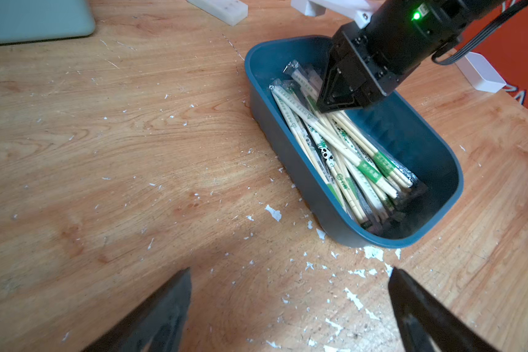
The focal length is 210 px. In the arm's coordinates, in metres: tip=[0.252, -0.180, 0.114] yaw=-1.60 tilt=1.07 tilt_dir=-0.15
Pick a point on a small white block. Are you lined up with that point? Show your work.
Small white block: pixel (220, 1)
Spot straight below the gripper: (262, 292)
Gap right in the image ≈ -0.104 m
Gap up in the image ≈ 0.402 m
Image right, in the arm's axes = (cos(yaw), sin(yaw)) = (cos(-1.60), sin(-1.60)) = (-0.029, -1.000)
Image up, in the arm's axes = (-sin(yaw), cos(yaw)) = (1.000, -0.029)
Move = gap right * image right + gap up * image up = -0.104 * (-0.029, -1.000) + 0.402 * (1.000, -0.029) = (0.405, 0.092) m
Goal = tip + move = (0.252, -0.180) + (0.405, 0.092) = (0.657, -0.088) m
Length of the move = sqrt(0.405^2 + 0.092^2) = 0.415 m
Lined up (within 0.02 m)? 0.415 >= 0.02, so no
